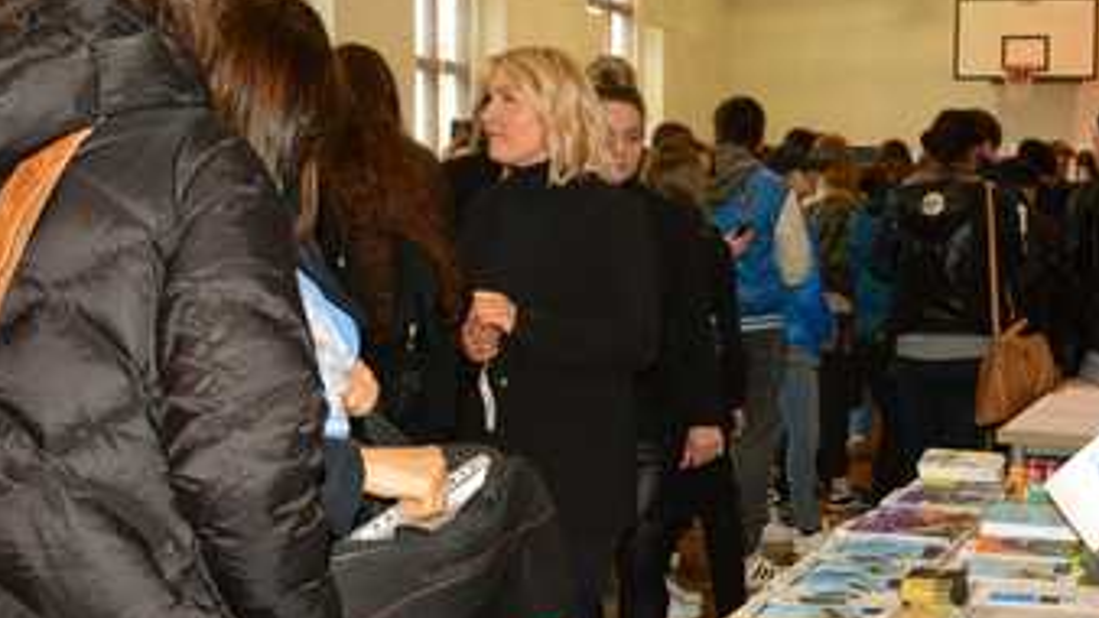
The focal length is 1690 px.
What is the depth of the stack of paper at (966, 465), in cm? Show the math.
Edge pixels: (917, 466), (1005, 470)
Real size ≈ 19.6 cm
Size in the image = sqrt((1005 - 917)^2 + (470 - 466)^2) = 88 px
Depth = focal length * real size / size in the image = 1690 * 19.6 / 88 = 376.4 cm
